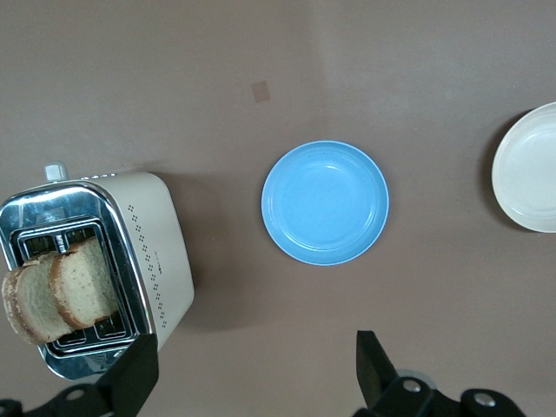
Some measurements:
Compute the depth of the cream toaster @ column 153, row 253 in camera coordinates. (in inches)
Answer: about 17.3 in
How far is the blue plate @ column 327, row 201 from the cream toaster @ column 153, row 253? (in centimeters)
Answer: about 27.2 cm
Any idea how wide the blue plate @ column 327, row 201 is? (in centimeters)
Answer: about 20.0 cm
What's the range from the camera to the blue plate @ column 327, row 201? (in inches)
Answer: about 21.3 in
